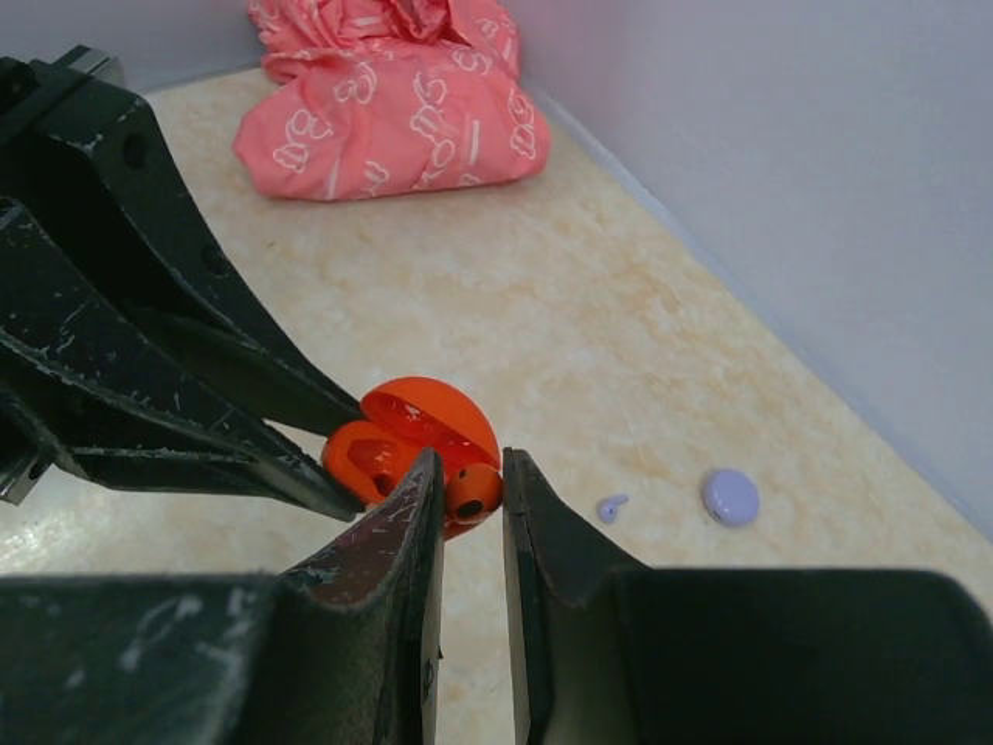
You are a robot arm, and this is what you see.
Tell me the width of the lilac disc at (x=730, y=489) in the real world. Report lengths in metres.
0.048 m.
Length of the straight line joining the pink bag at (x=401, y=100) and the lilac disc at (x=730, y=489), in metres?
0.448 m.
